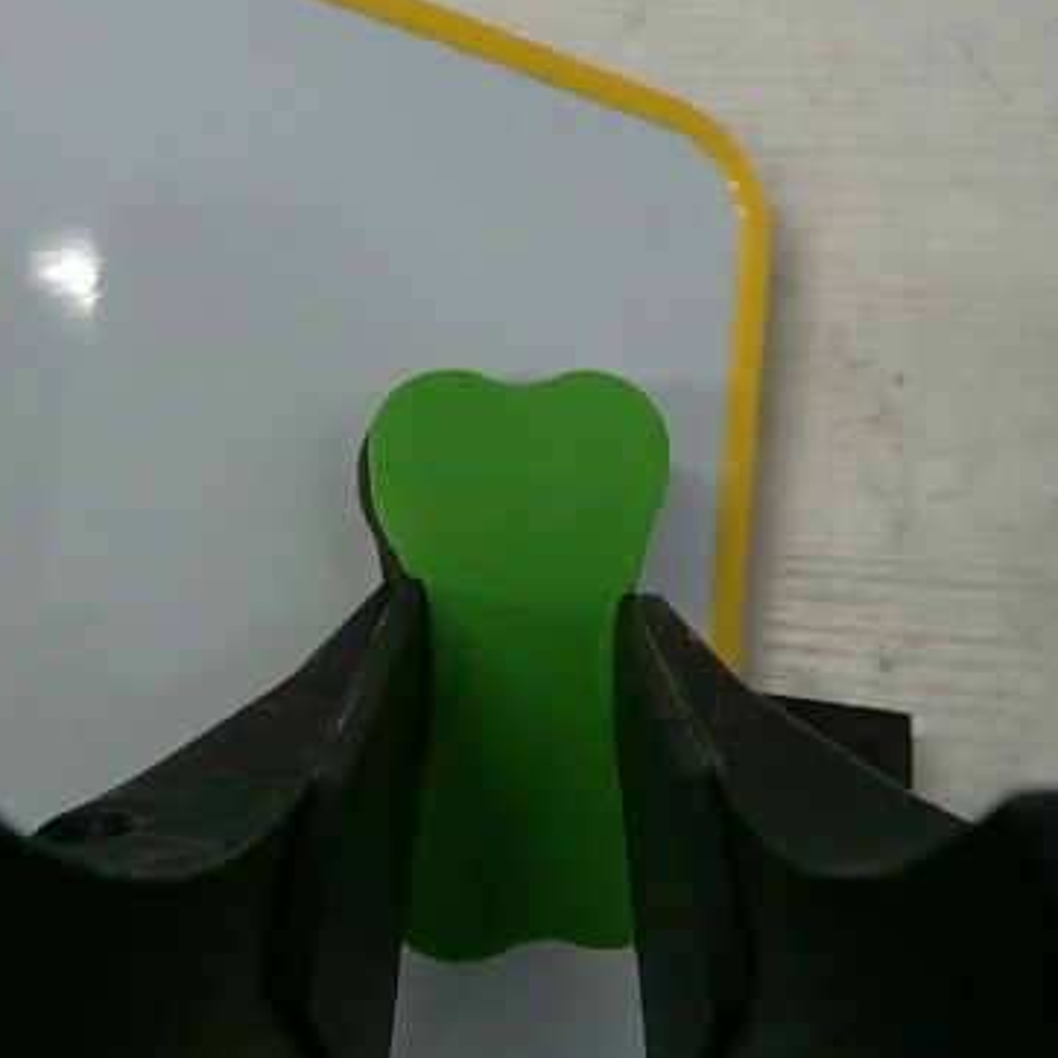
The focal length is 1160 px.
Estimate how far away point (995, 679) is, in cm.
18.5
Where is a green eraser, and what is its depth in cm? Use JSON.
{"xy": [512, 492], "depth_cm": 14.2}
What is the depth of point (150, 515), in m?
0.149
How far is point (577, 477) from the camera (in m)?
0.143
